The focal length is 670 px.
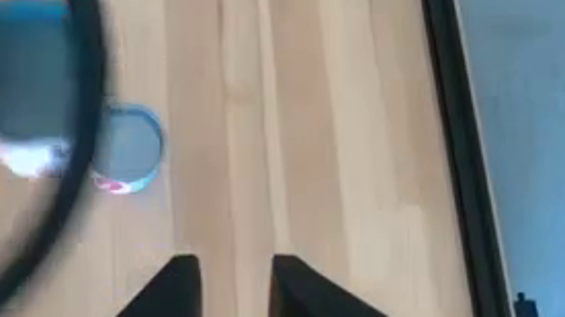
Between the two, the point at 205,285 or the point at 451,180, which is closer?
the point at 205,285

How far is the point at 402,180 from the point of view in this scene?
0.59 metres

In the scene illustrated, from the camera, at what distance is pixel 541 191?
1.68m

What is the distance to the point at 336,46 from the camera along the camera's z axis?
613 millimetres

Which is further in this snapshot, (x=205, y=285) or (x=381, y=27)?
(x=381, y=27)

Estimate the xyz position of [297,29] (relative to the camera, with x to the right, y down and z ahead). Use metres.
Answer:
(0.011, -0.114, 0.607)

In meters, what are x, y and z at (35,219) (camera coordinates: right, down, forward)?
(-0.188, 0.047, 0.482)

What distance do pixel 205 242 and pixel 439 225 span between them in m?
0.20

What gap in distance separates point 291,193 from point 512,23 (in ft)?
4.70

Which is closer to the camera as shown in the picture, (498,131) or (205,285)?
(205,285)

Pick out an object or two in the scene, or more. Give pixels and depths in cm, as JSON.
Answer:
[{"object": "blue-labelled can", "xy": [129, 152], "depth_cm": 49.7}]

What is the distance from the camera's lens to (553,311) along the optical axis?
1585 mm

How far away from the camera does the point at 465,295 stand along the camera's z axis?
0.57 metres

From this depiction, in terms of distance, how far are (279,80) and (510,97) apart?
128.2 cm

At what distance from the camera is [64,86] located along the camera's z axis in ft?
0.86

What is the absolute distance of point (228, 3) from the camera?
59.5 centimetres

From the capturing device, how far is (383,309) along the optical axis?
1.786ft
